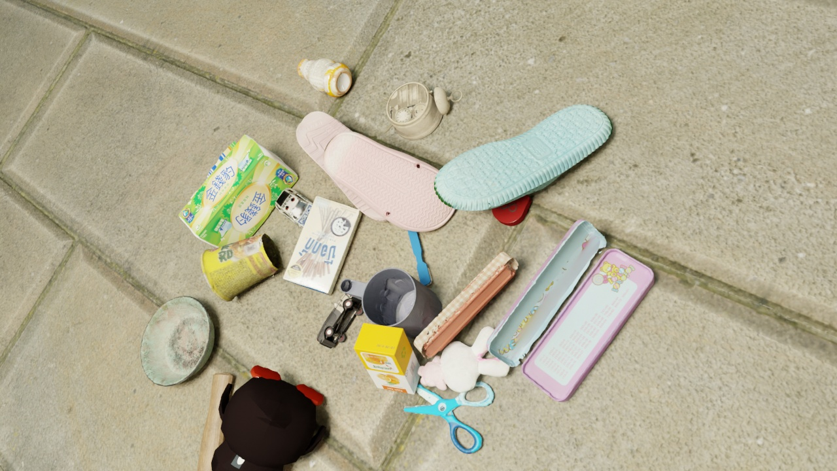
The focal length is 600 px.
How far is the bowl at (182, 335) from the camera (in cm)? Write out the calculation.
Edge pixels: (177, 297), (177, 384)
Actual span ≈ 15.3 cm
Span in pixels = 384 - 297 = 87 px
Distance = focal length * actual span / span in pixels = 600 * 15.3 / 87 = 105.5 cm
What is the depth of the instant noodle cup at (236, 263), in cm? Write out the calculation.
Edge pixels: (207, 281), (276, 247)
Actual span ≈ 13.3 cm
Span in pixels = sqrt((276 - 207)^2 + (281 - 247)^2) = 77 px
Distance = focal length * actual span / span in pixels = 600 * 13.3 / 77 = 103.6 cm
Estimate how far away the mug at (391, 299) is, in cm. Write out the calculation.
Edge pixels: (344, 279), (420, 332)
Actual span ≈ 13.5 cm
Span in pixels = sqrt((420 - 344)^2 + (332 - 279)^2) = 93 px
Distance = focal length * actual span / span in pixels = 600 * 13.5 / 93 = 87.1 cm
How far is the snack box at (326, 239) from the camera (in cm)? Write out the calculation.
Edge pixels: (339, 202), (306, 287)
Actual span ≈ 15.0 cm
Span in pixels = sqrt((339 - 306)^2 + (287 - 202)^2) = 91 px
Distance = focal length * actual span / span in pixels = 600 * 15.0 / 91 = 98.9 cm
